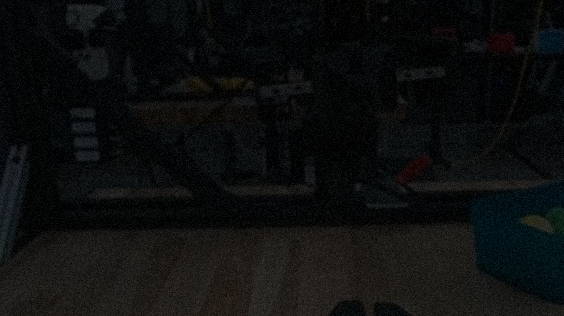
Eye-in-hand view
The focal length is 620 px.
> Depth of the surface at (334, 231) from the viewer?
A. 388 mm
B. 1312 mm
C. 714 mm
C
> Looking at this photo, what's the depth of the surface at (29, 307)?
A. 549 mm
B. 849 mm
A
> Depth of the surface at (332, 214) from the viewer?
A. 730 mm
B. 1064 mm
A
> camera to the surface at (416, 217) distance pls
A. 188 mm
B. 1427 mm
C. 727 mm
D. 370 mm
C
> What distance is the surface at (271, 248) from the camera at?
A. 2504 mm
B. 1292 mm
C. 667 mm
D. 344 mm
C
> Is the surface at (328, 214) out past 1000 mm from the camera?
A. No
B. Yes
A
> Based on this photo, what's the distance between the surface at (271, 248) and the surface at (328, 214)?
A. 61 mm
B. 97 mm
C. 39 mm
B
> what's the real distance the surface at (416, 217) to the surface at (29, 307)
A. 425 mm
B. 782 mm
A
